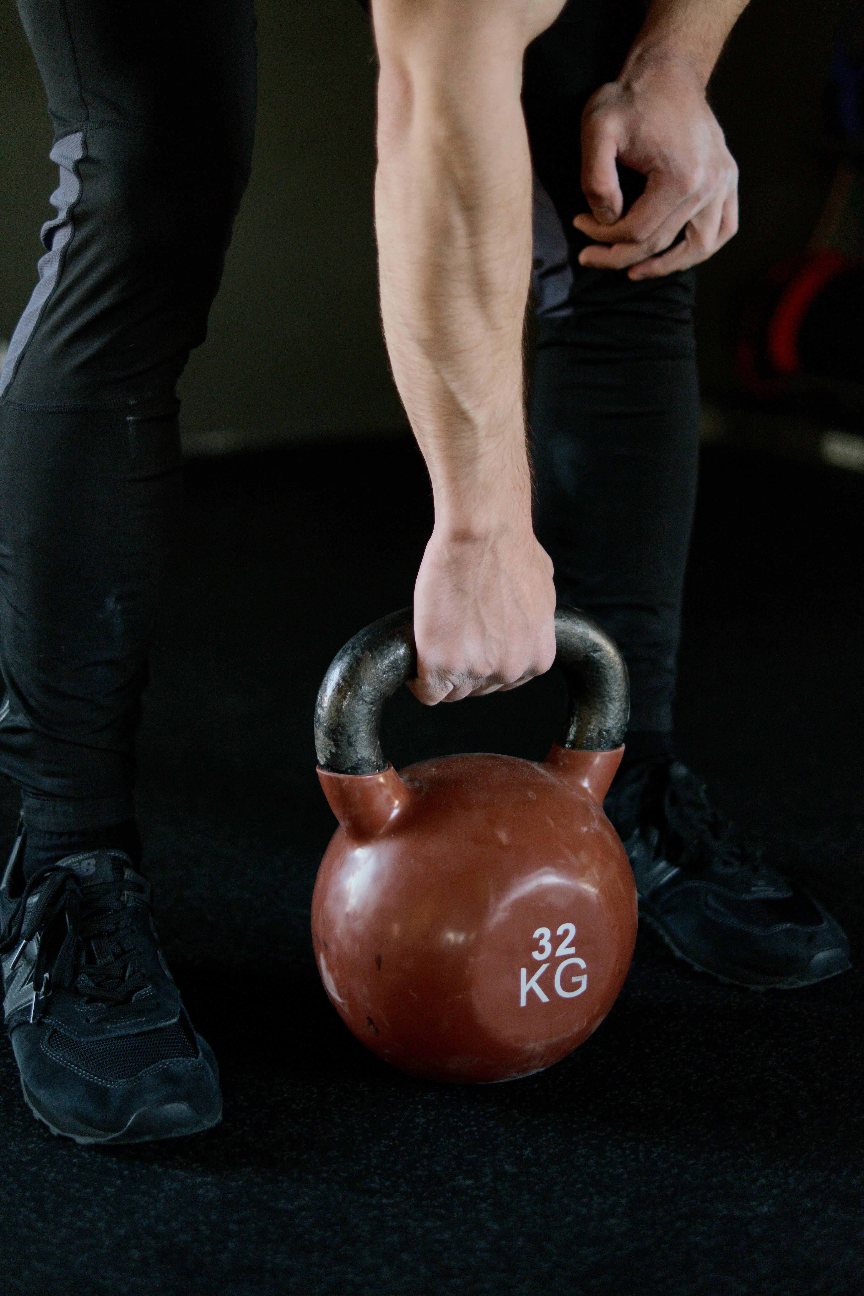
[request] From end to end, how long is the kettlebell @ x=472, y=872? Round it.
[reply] 28 centimeters
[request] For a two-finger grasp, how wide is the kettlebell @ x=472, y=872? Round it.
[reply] 19 centimeters
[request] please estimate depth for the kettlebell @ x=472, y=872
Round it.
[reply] 101 centimeters
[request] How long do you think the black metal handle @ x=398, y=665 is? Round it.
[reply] 19 centimeters
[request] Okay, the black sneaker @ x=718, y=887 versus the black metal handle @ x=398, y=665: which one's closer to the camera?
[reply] the black metal handle
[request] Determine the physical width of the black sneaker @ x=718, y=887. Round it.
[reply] 9 centimeters
